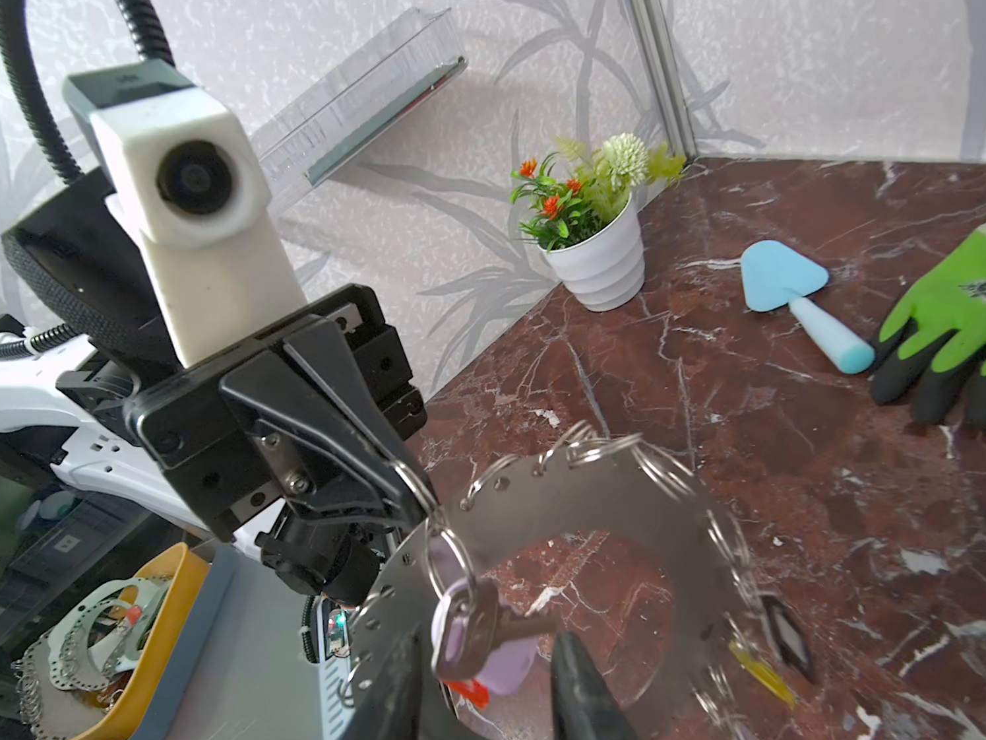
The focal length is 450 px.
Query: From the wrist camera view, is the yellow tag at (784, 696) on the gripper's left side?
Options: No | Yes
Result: No
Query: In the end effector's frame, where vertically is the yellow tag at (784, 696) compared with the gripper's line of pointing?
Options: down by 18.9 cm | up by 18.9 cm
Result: down by 18.9 cm
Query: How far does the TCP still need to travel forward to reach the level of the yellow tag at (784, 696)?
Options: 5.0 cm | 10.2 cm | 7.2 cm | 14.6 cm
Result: 10.2 cm
